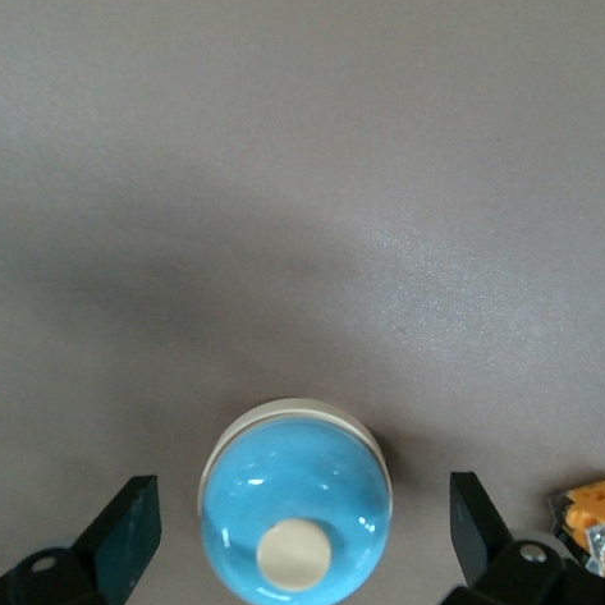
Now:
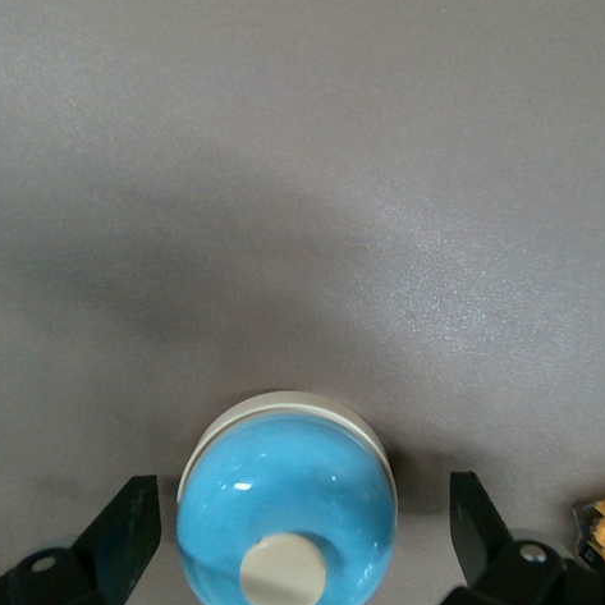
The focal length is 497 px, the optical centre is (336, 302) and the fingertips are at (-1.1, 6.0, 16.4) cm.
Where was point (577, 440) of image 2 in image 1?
[550, 436]
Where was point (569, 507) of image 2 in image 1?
[545, 495]
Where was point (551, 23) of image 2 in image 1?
[516, 73]
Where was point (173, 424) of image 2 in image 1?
[190, 420]
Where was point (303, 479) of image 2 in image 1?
[309, 474]
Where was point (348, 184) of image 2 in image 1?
[342, 216]
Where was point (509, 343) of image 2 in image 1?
[487, 352]
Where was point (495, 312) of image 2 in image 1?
[474, 325]
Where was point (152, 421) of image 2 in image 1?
[170, 417]
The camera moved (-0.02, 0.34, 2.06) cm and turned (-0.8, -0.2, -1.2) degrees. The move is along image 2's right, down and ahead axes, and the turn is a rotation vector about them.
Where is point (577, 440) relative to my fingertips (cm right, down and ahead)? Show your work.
Same point in image 1: (550, 436)
Lens distortion: small
Without the rotation = (550, 436) rotated by (0.8, 0.2, 1.2) degrees = (548, 433)
Disparity in x = 548 − 577 = -29 px
Pixels from centre = 548 − 336 = 212 px
Depth = (focal length × move right − pixels from centre × move ahead) / disparity = (497 × (-0.02) − 212 × 2.06) / (-29) = (-9.94 − 436.72) / (-29) = -446.66 / (-29) = 15.4 cm
Right of the camera = (x − centre x) × depth / focal length = (577 − 336) × 15.4 / 497 = 7.5 cm
Down from the camera = (y − centre y) × depth / focal length = (440 − 302) × 15.4 / 497 = 4.3 cm
From the fingertips = (right, down, depth) − fingertips = (7.5, 4.3, 15.4) − (-1.1, 6.0, 16.4) = (8.6, -1.7, -1.0) cm
Would the fingertips close on that exact spot? no
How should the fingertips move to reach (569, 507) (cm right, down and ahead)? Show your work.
Same point in image 1: (545, 495)
Lens distortion: small
Without the rotation = (545, 495) rotated by (0.8, 0.2, 1.2) degrees = (542, 492)
Disparity in x = 542 − 569 = -27 px
Pixels from centre = 542 − 336 = 206 px
Depth = (focal length × move right − pixels from centre × move ahead) / disparity = (497 × (-0.02) − 206 × 2.06) / (-27) = (-9.94 − 424.36) / (-27) = -434.3 / (-27) = 16.1 cm
Right of the camera = (x − centre x) × depth / focal length = (569 − 336) × 16.1 / 497 = 7.5 cm
Down from the camera = (y − centre y) × depth / focal length = (507 − 302) × 16.1 / 497 = 6.6 cm
From the fingertips = (right, down, depth) − fingertips = (7.5, 6.6, 16.1) − (-1.1, 6.0, 16.4) = (8.6, 0.6, -0.3) cm
Would the fingertips close on that exact spot? no
